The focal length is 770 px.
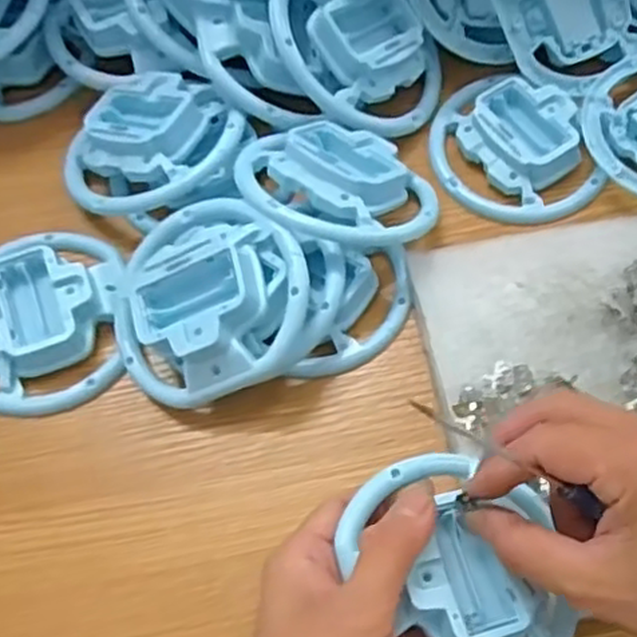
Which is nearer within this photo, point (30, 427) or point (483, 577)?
point (483, 577)

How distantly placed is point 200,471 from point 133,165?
6.56 inches

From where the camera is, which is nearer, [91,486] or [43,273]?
[91,486]

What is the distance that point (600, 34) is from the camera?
462 mm

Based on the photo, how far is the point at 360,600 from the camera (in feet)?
0.834

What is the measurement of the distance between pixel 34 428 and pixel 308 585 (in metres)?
0.193

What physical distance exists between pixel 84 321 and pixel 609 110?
30.5cm

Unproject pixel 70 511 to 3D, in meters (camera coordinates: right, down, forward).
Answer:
(-0.116, 0.093, 0.380)

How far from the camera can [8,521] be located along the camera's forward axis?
382 millimetres

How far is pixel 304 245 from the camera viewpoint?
0.398 meters

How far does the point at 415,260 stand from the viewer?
0.414 m

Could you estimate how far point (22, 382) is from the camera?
414mm

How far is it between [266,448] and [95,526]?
8.6 cm

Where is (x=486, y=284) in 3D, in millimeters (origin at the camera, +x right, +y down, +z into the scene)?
(89, -18, 409)

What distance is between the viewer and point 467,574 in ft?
0.944

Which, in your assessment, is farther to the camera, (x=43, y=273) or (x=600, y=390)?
(x=43, y=273)

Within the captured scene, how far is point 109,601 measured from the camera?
0.351 metres

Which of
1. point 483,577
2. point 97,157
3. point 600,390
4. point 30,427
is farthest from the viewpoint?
point 97,157

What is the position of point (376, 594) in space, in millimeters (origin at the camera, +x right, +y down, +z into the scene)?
(19, 95, 256)

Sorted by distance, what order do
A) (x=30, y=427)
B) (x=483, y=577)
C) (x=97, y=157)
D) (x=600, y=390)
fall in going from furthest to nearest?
(x=97, y=157) > (x=30, y=427) > (x=600, y=390) > (x=483, y=577)

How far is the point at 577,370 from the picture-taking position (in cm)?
37.4

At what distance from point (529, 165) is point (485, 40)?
0.286ft

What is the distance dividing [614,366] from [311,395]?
0.509 ft
